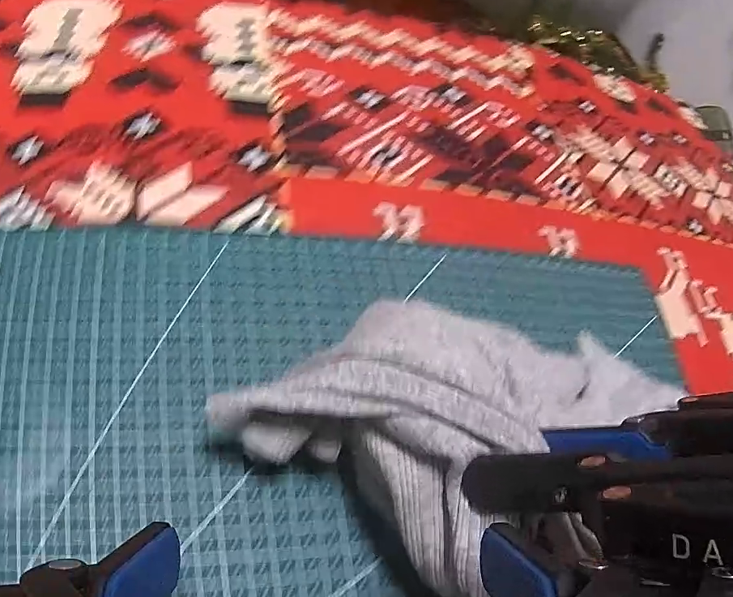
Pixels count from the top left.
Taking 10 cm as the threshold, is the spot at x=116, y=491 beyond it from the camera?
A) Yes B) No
A)

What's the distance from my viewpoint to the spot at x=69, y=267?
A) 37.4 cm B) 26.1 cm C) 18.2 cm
B)

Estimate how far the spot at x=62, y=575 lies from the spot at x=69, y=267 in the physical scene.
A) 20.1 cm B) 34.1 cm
A)

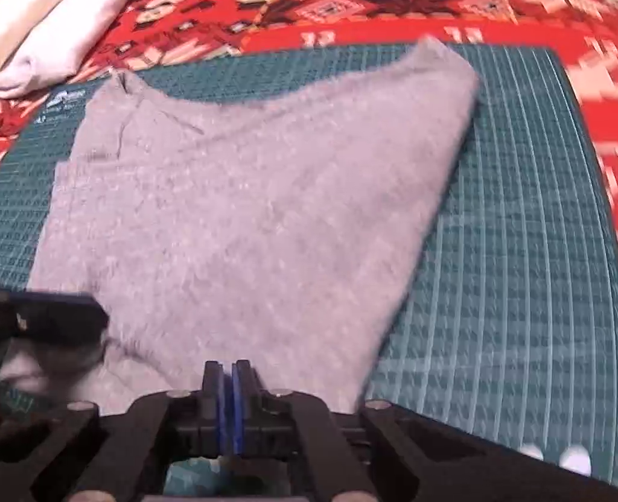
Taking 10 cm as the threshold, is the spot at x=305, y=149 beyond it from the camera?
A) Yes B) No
A)

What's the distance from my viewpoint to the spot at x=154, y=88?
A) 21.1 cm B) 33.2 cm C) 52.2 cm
B)

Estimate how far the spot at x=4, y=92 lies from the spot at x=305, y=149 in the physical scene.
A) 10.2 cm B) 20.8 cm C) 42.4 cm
C)

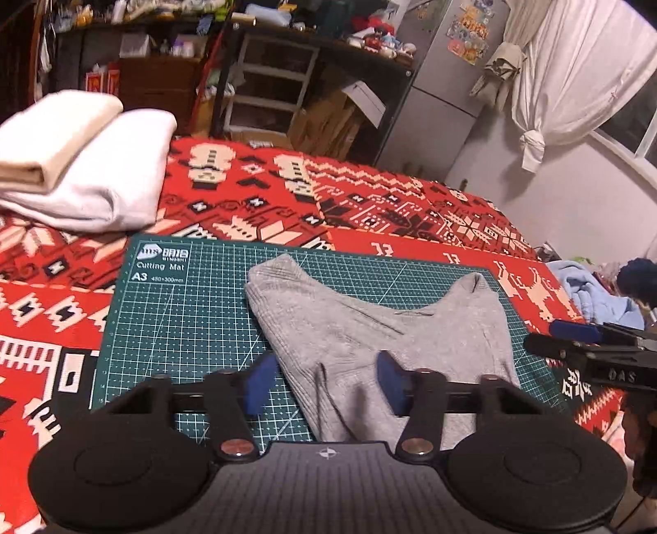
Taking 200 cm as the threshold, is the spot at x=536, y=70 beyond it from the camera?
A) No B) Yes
A)

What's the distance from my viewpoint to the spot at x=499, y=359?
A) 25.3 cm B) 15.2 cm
A)

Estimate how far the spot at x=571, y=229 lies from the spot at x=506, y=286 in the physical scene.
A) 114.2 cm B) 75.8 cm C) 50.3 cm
A)

